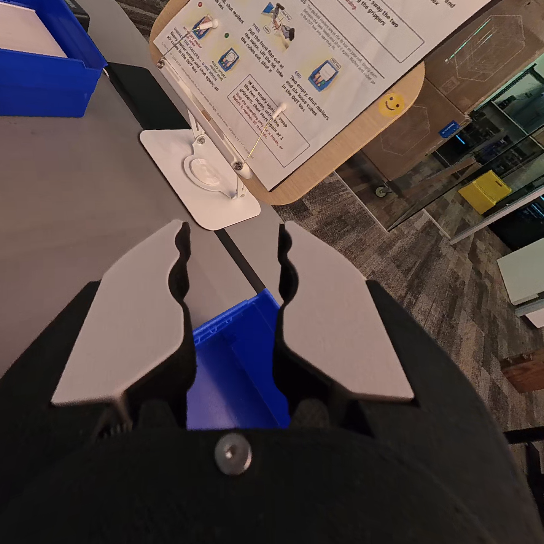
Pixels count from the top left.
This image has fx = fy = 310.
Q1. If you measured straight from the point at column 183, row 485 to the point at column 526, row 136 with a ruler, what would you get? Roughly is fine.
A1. I get 241 inches.

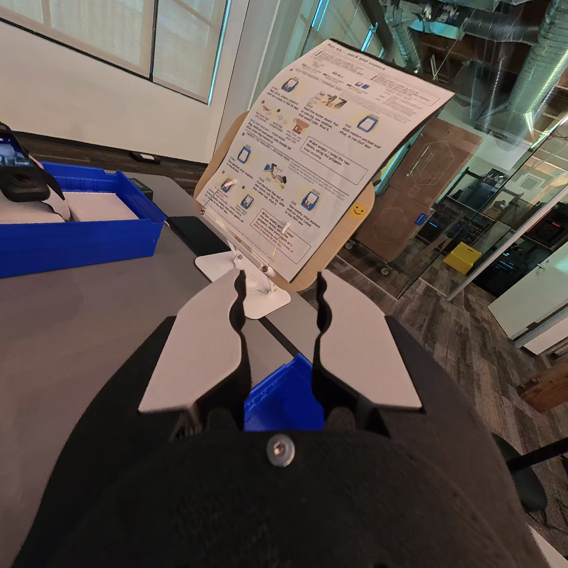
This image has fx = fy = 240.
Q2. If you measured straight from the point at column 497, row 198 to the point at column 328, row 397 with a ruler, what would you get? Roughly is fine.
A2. I get 249 inches.

